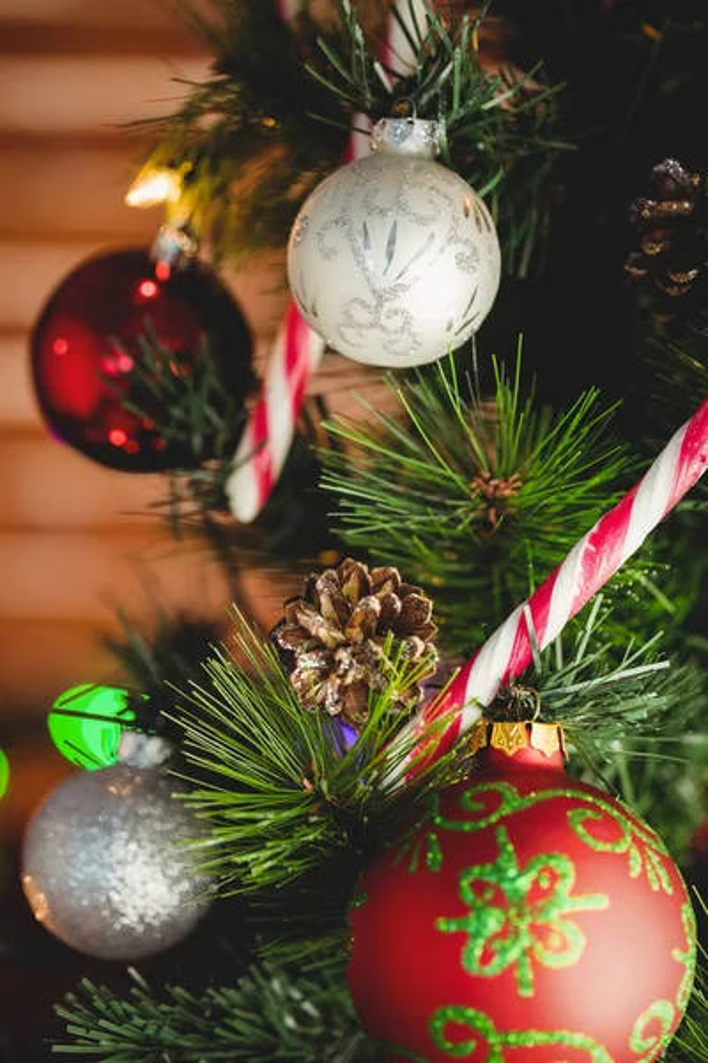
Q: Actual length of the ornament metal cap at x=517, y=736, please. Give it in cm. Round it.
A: 2
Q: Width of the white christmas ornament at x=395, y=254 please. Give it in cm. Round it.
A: 6
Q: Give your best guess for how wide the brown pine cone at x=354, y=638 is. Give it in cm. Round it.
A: 4
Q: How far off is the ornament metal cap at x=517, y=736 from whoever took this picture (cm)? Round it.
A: 45
